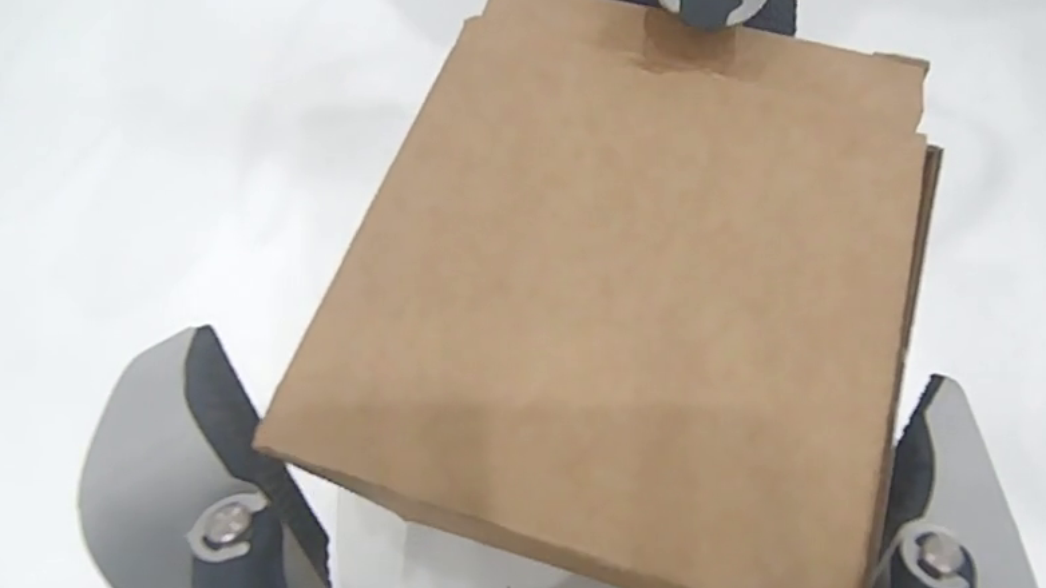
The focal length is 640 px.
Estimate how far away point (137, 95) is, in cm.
20.3
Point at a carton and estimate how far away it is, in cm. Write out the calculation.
Position in the image: (636, 304)
Opposite edges: (353, 239), (903, 355)
Size in the image = sqrt((903 - 353)^2 + (355 - 239)^2) = 562 px
Actual size: about 8.2 cm
Distance from the camera = focal length * actual size / size in the image = 640 * 8.2 / 562 = 9.3 cm
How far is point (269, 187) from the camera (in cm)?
19.2
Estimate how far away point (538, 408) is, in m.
0.084
